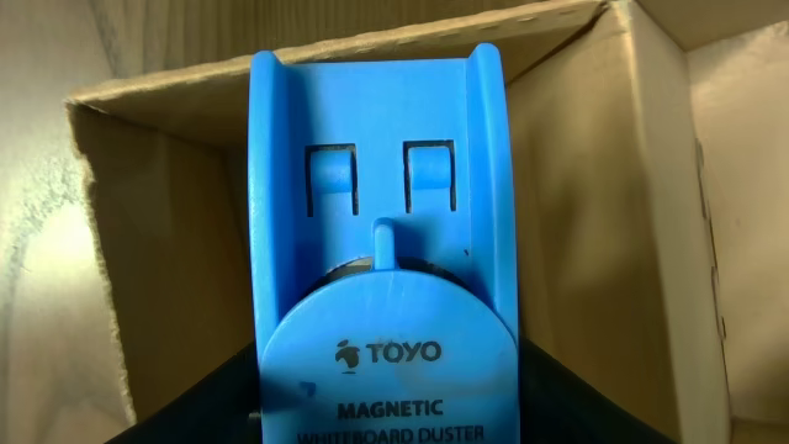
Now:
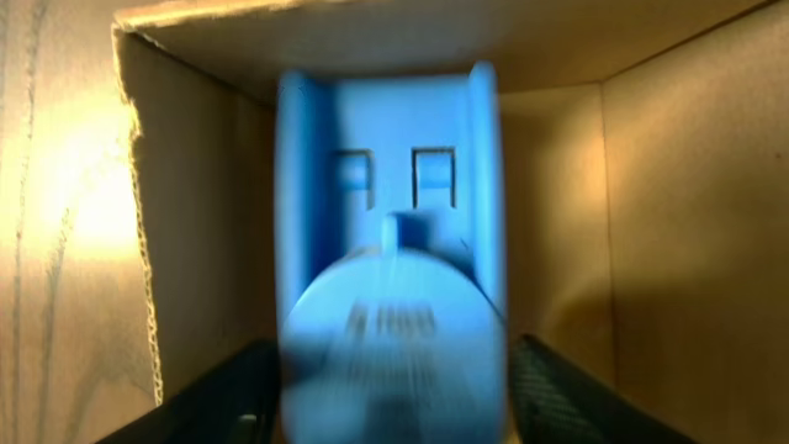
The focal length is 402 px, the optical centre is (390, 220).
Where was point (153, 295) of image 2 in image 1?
[113, 306]
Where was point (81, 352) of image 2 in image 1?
[39, 383]
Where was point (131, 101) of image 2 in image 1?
[84, 156]
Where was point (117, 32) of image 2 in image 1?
[68, 105]
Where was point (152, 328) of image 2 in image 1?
[114, 333]
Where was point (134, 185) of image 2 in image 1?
[91, 220]
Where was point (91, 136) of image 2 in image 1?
[37, 177]
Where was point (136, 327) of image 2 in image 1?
[95, 352]
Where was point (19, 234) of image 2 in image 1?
out of view
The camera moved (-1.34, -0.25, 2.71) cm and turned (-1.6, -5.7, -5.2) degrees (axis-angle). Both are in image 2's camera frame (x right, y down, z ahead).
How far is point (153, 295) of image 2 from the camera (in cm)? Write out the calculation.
In image 1: (113, 306)
Lens distortion: small
Corrected for the turn = (113, 306) rotated by (1.6, 5.7, 5.2) degrees = (164, 268)
Shift in y = 268 - 295 = -27 px
Pixels from centre = 268 - 220 = 48 px
Depth = (focal length · move down - pixels from centre · move ahead) / shift = (402 · (-0.25) - 48 · 2.71) / (-27) = (-100.5 - 130.08) / (-27) = -230.58 / (-27) = 8.5 cm
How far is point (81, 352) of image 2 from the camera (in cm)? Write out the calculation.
In image 1: (39, 383)
Lens distortion: small
Corrected for the turn = (39, 383) rotated by (1.6, 5.7, 5.2) degrees = (95, 330)
Shift in y = 330 - 352 = -22 px
Pixels from centre = 330 - 220 = 110 px
Depth = (focal length · move down - pixels from centre · move ahead) / shift = (402 · (-0.25) - 110 · 2.71) / (-22) = (-100.5 - 298.1) / (-22) = -398.6 / (-22) = 18.1 cm
